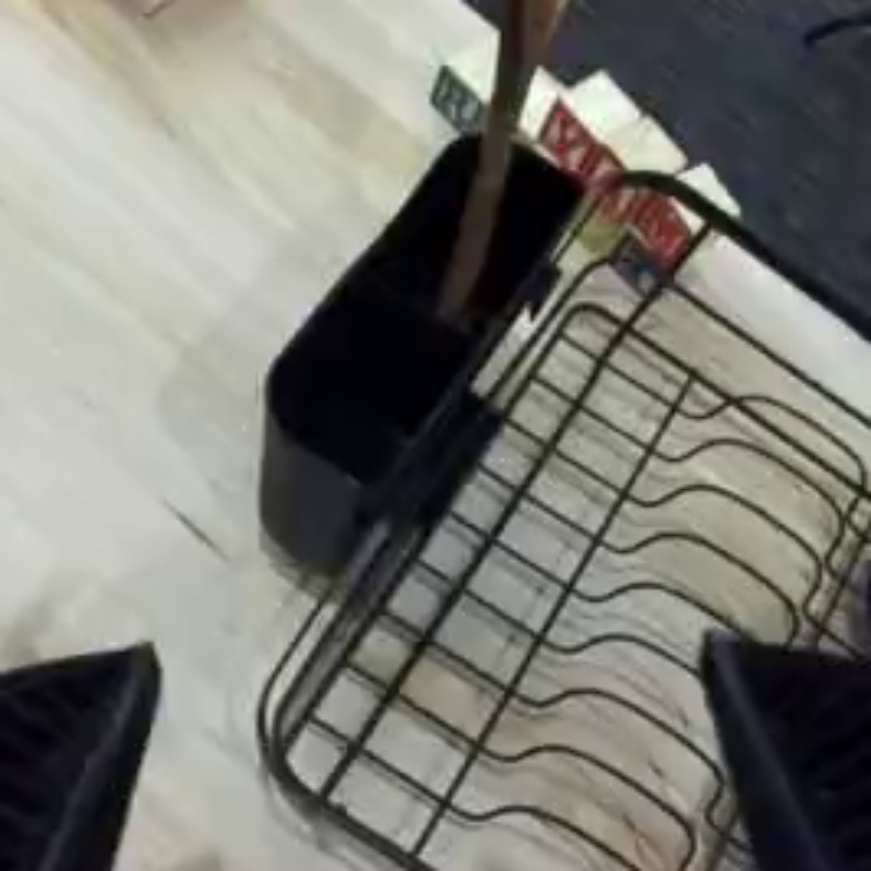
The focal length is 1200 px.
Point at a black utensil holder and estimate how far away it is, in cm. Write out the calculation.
Position in the image: (374, 368)
Opposite edges: (276, 542), (553, 168)
Span in the image = √((553 − 276)² + (542 − 168)²) = 465 px
Real span ≈ 17.5 cm
Depth = focal length × real span ÷ span in the image = 1200 × 17.5 ÷ 465 = 45.2 cm
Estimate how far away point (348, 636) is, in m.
0.500
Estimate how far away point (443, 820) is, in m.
0.485
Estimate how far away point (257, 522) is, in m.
0.506
